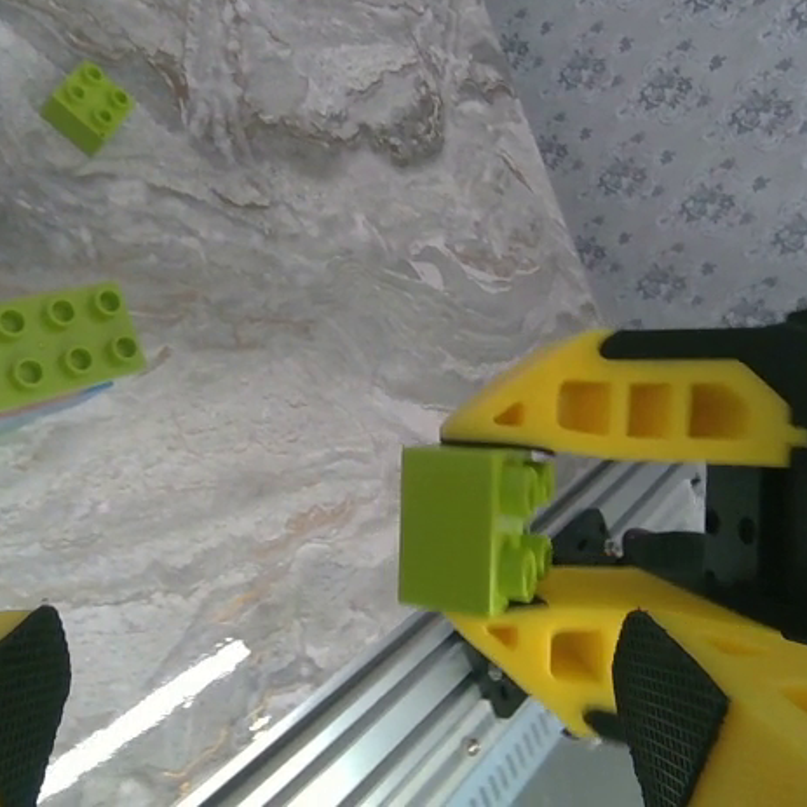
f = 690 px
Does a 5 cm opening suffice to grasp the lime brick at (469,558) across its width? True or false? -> true
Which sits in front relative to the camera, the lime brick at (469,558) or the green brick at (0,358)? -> the lime brick
